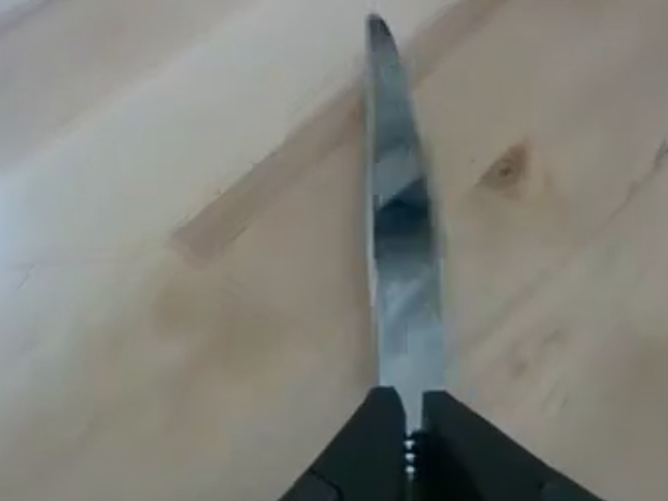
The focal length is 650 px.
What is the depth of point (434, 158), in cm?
15.4
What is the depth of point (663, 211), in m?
0.147
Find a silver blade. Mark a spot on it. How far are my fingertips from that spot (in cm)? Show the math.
Where the fingertips would meet: at (413, 417), depth ≈ 11.0 cm
Silver blade: at (408, 327), depth ≈ 12.8 cm
Ahead = object depth − fingertip depth = 12.8 − 11.0 = 1.8 cm
Right of the fingertips ≈ 0.1 cm
Down from the fingertips ≈ -1.5 cm
Total distance = √(ahead² + right² + down²) = √(1.8² + 0.1² + (-1.5)²) = 2.3 cm
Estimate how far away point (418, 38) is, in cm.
17.7
